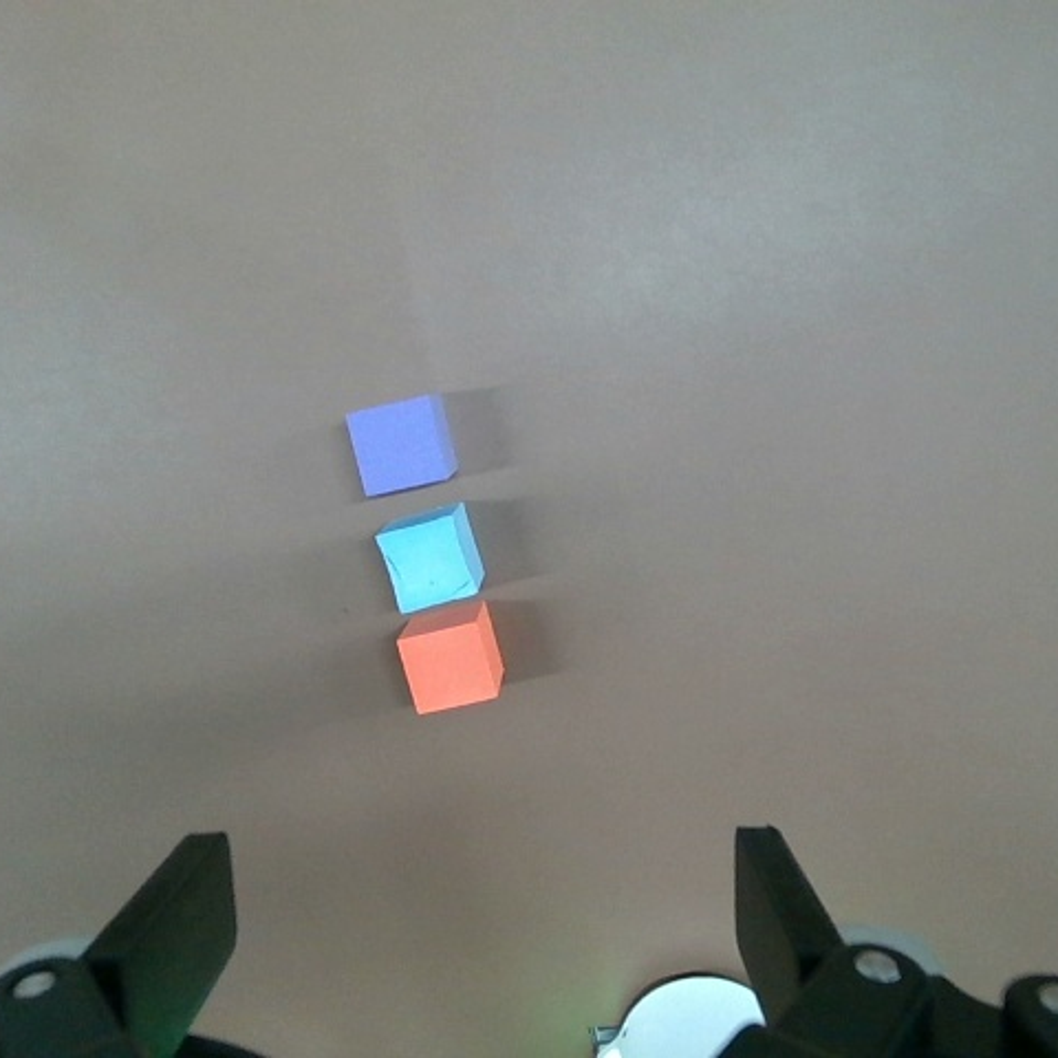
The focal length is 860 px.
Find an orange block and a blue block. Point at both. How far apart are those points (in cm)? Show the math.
Orange block: at (450, 651), depth ≈ 62.6 cm
Blue block: at (430, 549), depth ≈ 60.9 cm
Difference across the image ≈ 7.6 cm
Depth difference = 62.6 - 60.9 = 1.7 cm
Straight-line distance = √(difference across the image² + depth difference²) = √(7.6² + 1.7²) = 7.8 cm
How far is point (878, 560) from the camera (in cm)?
65.7
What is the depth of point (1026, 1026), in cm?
9.3
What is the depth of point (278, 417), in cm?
65.4
